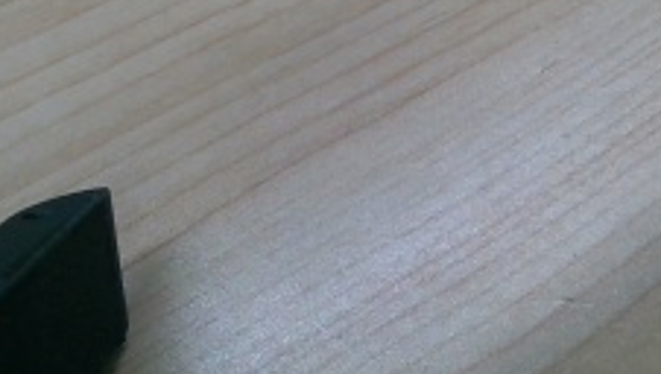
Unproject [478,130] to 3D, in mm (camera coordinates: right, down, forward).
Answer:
(24, -9, 101)

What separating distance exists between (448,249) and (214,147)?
4.0 cm

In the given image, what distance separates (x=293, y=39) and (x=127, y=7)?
0.031 m

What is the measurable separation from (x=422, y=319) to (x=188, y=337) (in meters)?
0.032

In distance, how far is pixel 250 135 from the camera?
0.336 feet

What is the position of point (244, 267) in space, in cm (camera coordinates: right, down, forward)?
(-1.2, 1.2, 9.3)

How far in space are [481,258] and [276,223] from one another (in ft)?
0.100

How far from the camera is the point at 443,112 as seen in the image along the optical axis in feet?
0.337

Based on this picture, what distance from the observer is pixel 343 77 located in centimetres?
10.6

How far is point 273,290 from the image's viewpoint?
0.298ft

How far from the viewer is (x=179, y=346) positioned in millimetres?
88

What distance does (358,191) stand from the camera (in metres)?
0.097

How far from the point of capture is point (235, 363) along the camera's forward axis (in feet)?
0.284

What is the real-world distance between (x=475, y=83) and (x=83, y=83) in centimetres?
6.6

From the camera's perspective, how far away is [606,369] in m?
0.083

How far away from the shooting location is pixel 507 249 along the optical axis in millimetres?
92

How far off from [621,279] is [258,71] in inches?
2.58

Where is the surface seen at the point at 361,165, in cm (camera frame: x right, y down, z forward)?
(0.5, -0.3, 9.9)
